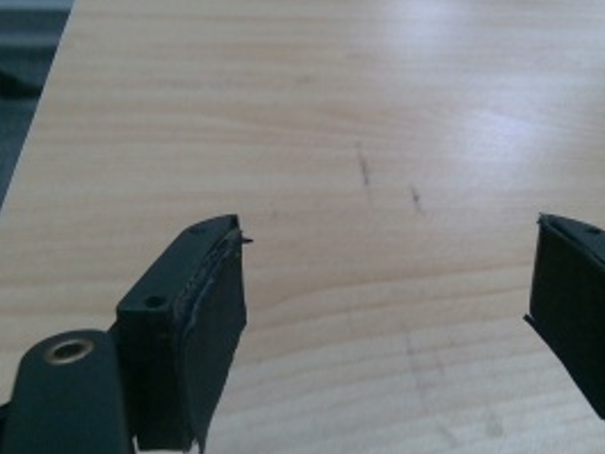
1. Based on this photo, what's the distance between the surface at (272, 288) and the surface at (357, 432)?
About 60 mm
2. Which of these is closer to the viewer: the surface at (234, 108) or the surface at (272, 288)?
The surface at (272, 288)
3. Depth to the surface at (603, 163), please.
About 247 mm
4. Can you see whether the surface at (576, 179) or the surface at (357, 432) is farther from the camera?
The surface at (576, 179)
